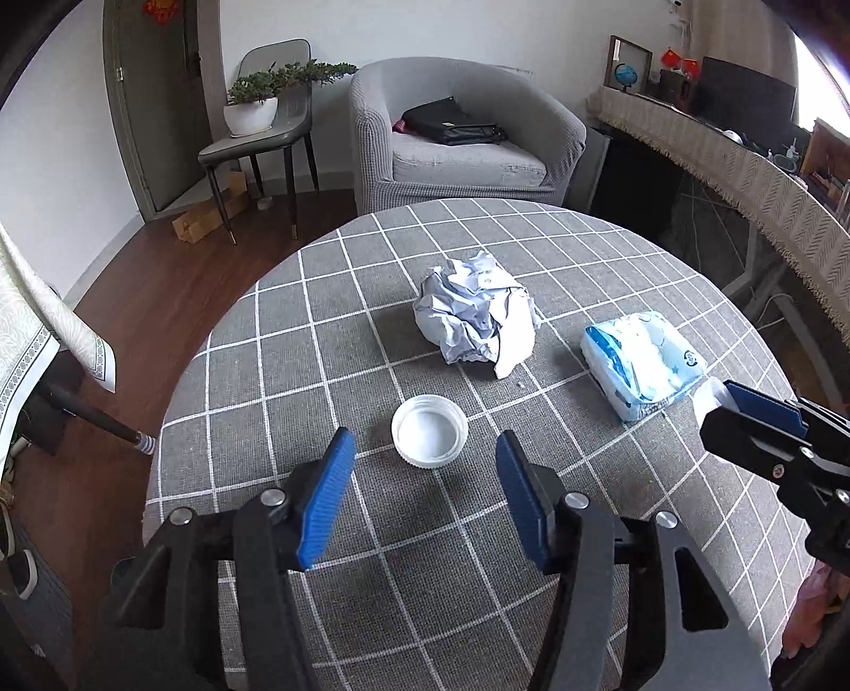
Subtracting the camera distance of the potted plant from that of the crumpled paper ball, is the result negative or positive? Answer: negative
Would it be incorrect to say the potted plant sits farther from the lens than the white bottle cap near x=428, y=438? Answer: no
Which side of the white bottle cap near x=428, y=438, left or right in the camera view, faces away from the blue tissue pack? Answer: left
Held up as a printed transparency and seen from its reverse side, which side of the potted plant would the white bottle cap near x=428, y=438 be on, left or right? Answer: left
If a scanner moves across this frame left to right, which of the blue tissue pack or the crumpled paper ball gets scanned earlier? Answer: the crumpled paper ball
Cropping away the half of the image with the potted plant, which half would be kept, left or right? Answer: right
